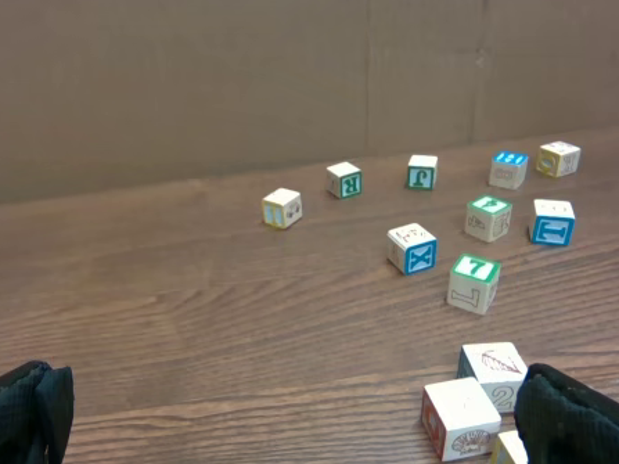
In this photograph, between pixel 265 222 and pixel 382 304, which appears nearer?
pixel 382 304

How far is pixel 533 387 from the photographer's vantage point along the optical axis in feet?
0.275

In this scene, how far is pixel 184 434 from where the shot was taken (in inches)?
10.75

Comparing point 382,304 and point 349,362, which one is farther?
point 382,304

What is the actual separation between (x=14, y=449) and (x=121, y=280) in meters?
0.374

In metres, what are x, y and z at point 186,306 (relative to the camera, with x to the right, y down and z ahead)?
(-0.106, 0.064, 0.378)

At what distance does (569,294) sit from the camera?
363mm

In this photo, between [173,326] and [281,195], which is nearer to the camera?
[173,326]

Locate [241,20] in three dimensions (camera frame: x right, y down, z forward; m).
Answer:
(-0.082, -0.253, 0.530)

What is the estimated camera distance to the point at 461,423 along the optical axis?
23.8 centimetres

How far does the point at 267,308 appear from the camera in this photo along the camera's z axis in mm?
370

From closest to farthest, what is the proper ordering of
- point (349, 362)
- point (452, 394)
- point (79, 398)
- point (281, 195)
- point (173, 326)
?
point (79, 398)
point (452, 394)
point (349, 362)
point (173, 326)
point (281, 195)

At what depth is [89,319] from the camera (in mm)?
371

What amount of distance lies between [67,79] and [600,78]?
69.8 cm

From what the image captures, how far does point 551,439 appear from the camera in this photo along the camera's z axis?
0.078 meters

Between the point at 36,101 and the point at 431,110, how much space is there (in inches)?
20.44

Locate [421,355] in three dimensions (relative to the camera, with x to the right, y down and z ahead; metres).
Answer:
(0.077, 0.085, 0.318)

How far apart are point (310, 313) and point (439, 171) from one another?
30.0cm

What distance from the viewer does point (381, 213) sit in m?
0.489

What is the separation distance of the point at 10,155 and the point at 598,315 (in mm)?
690

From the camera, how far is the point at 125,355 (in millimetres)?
332

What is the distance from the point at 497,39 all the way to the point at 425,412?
49.8cm

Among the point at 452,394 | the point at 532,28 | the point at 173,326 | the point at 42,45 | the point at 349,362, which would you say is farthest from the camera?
the point at 532,28
